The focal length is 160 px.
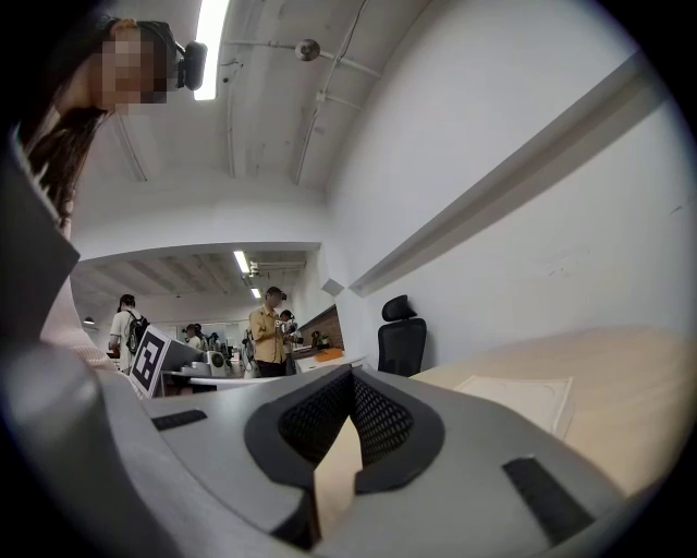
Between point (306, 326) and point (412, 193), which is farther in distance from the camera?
point (306, 326)

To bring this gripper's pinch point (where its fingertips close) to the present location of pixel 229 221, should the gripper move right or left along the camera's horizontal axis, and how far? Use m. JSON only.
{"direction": "left", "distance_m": 1.455}

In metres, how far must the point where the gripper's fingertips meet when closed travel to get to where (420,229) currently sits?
0.990

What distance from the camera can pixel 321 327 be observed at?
148.02 inches

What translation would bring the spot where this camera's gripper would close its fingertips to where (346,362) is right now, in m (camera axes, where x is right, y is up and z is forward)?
(-0.017, -0.680, 1.300)

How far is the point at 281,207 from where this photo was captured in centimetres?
204.6

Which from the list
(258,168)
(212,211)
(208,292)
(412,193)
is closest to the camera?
(412,193)

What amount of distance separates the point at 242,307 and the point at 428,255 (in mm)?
5948

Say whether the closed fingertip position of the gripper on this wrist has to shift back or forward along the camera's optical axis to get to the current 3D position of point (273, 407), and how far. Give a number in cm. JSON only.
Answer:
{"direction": "back", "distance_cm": 4.5}

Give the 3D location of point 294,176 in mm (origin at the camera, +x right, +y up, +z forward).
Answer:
(-835, 1598, 2211)

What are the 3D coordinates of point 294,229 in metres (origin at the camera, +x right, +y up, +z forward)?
(-0.703, 0.660, 2.013)

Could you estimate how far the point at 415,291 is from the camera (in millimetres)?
1183

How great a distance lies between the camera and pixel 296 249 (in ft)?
7.037

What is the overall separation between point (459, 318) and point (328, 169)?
2.444m

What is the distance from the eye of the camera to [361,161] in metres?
1.443

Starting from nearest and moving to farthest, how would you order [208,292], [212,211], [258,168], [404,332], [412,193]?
[412,193] < [404,332] < [212,211] < [258,168] < [208,292]

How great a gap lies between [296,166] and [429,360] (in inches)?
110.65

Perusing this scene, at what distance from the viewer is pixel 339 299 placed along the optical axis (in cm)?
213.2

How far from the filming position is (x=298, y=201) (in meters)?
2.192

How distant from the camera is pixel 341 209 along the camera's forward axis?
6.322 feet

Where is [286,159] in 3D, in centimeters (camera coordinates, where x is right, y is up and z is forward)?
(-91.8, 178.2, 203.3)

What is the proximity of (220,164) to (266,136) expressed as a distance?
81.9 cm

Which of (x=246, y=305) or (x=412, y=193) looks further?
(x=246, y=305)

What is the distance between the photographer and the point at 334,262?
6.580 ft

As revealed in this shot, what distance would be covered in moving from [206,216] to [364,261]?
199.9 centimetres

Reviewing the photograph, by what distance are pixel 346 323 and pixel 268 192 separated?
6.843ft

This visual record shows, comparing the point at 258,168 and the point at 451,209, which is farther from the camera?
the point at 258,168
